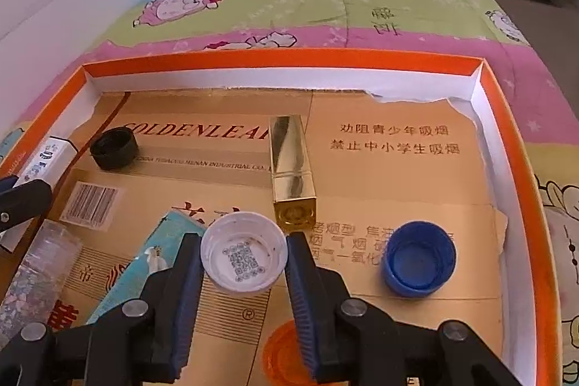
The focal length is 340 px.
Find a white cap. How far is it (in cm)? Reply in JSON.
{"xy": [244, 246], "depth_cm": 11.5}
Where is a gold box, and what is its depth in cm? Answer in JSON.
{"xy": [291, 168], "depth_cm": 14.9}
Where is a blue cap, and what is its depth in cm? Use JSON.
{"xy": [421, 253], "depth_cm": 12.5}
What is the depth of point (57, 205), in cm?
18.9
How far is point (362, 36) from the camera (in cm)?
26.5
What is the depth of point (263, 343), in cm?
12.0
